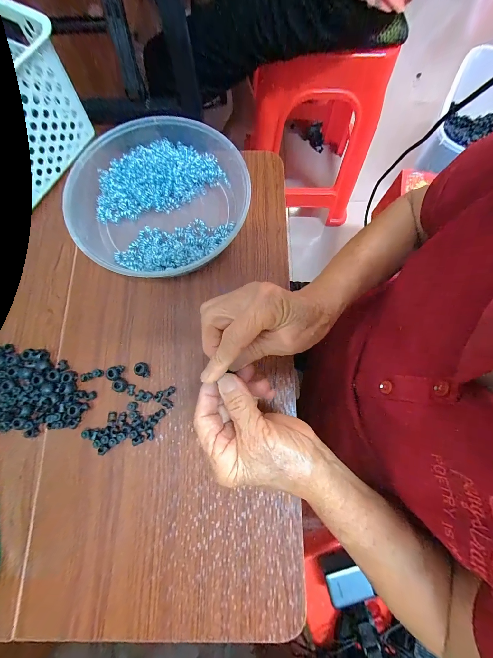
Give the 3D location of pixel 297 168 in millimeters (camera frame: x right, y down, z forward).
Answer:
(226, -709, 1076)

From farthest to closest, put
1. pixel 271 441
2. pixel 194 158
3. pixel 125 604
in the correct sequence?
pixel 194 158 → pixel 125 604 → pixel 271 441

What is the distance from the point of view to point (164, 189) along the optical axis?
332 millimetres

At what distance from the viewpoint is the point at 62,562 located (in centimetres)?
25.2

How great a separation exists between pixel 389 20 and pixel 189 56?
1.417 feet

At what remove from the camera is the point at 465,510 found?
16.1 centimetres

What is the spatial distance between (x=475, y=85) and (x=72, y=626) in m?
1.975

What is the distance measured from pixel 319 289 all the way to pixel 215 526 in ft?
0.875

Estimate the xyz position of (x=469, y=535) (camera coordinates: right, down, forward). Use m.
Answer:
(0.143, 0.132, 0.156)

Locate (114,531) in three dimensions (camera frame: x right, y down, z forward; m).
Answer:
(-0.142, 0.218, 0.262)

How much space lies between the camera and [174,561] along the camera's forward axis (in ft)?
0.827

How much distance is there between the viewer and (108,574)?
246 millimetres

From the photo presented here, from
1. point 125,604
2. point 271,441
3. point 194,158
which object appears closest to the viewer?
point 271,441

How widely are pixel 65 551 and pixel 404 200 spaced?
1.747ft

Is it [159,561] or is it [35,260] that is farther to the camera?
[35,260]

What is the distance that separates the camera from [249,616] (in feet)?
0.779

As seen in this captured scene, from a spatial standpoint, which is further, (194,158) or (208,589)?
(194,158)

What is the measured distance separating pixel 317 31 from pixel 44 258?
0.670 m

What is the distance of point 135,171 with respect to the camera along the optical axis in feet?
1.086

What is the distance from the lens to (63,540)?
0.846 feet

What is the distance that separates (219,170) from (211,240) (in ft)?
0.373

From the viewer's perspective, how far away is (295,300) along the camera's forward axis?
187 mm

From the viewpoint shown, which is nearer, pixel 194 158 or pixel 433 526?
pixel 433 526
